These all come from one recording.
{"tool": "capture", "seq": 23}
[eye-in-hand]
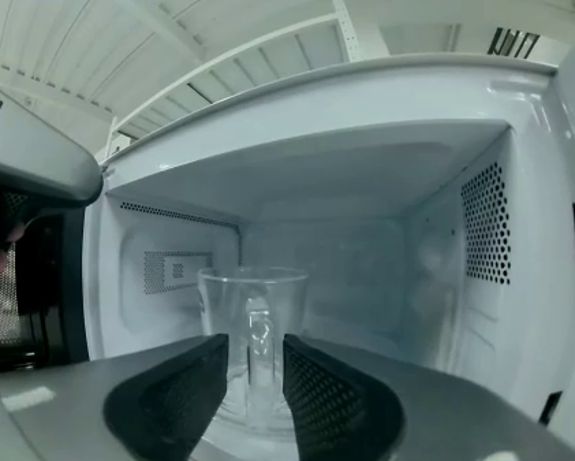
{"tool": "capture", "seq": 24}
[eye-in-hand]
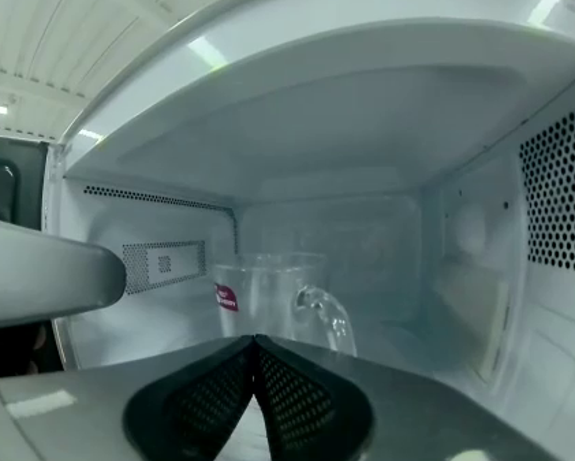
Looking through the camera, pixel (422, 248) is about twenty-four centimetres away.
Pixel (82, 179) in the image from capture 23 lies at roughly seven centimetres from the camera.
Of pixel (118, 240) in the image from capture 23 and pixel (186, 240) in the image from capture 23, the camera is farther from pixel (186, 240) in the image from capture 23.
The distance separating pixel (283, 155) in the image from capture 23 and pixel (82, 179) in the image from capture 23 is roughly ten centimetres.
